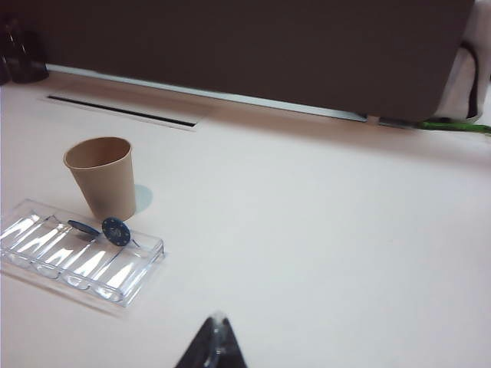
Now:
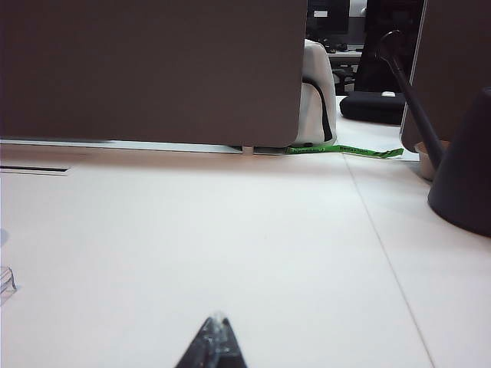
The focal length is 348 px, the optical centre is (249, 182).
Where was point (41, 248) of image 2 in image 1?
[181, 214]
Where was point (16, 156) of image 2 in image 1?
[149, 101]
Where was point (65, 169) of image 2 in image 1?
[193, 124]
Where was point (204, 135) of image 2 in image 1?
[328, 99]
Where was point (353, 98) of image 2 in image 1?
out of view
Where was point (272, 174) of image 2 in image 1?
[400, 156]
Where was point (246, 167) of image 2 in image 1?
[370, 142]
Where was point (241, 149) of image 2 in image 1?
[365, 117]
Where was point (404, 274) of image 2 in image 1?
out of view
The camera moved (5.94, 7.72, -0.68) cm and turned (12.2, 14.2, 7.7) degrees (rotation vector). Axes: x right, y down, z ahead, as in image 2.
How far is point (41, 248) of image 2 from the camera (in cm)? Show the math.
Same point in image 1: (181, 214)
Lens distortion: small
Corrected for the turn = (181, 214) rotated by (-12.2, -14.2, -7.7) degrees = (90, 314)
Shift in y = 314 - 248 = 66 px
Pixels from centre = 314 - 182 = 132 px
Depth = (focal length · move down - pixels from centre · move ahead) / shift = (348 · 7.72 - 132 · (-0.68)) / 66 = (2686.56 - (-89.76)) / 66 = 2776.32 / 66 = 42.1 cm
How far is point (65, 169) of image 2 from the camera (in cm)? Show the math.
Same point in image 1: (193, 124)
Lens distortion: small
Corrected for the turn = (193, 124) rotated by (-12.2, -14.2, -7.7) degrees = (97, 212)
Shift in y = 212 - 169 = 43 px
Pixels from centre = 212 - 182 = 30 px
Depth = (focal length · move down - pixels from centre · move ahead) / shift = (348 · 7.72 - 30 · (-0.68)) / 43 = (2686.56 - (-20.4)) / 43 = 2706.96 / 43 = 63.0 cm
